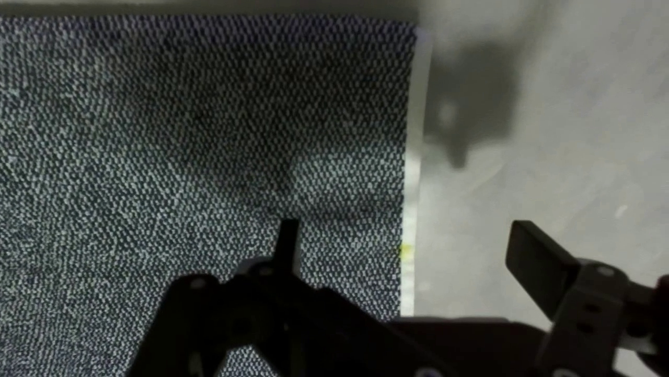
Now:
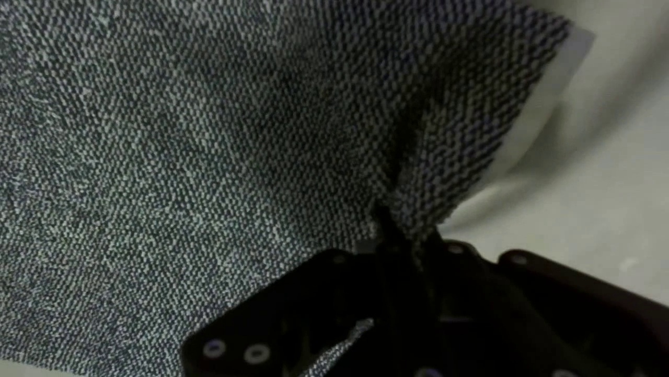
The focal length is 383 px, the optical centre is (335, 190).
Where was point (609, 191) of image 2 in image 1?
[594, 152]
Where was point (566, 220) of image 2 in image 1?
[562, 183]
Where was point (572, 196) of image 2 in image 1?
[564, 161]
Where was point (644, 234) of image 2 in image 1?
[628, 183]
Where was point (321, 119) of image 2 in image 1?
moved
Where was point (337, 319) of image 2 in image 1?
on the gripper
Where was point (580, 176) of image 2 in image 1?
[569, 143]
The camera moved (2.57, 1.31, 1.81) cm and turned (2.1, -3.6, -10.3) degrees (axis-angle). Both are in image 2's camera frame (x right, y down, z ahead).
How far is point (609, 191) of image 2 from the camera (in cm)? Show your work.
In image 1: (594, 152)
Lens distortion: small
Corrected for the turn = (594, 152) rotated by (-2.1, 3.6, 10.3) degrees = (632, 216)
Shift in y = 216 - 191 = 25 px
Pixels from centre = 216 - 190 = 26 px
Depth = (focal length · move down - pixels from centre · move ahead) / shift = (383 · 1.31 - 26 · 1.81) / 25 = (501.73 - 47.06) / 25 = 454.67 / 25 = 18.2 cm
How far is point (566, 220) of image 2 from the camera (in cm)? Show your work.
In image 1: (562, 183)
Lens distortion: small
Corrected for the turn = (562, 183) rotated by (-2.1, 3.6, 10.3) degrees = (592, 242)
Shift in x = 592 - 566 = 26 px
Pixels from centre = 592 - 335 = 257 px
Depth = (focal length · move right - pixels from centre · move ahead) / shift = (383 · 2.57 - 257 · 1.81) / 26 = (984.31 - 465.17) / 26 = 519.14 / 26 = 20.0 cm
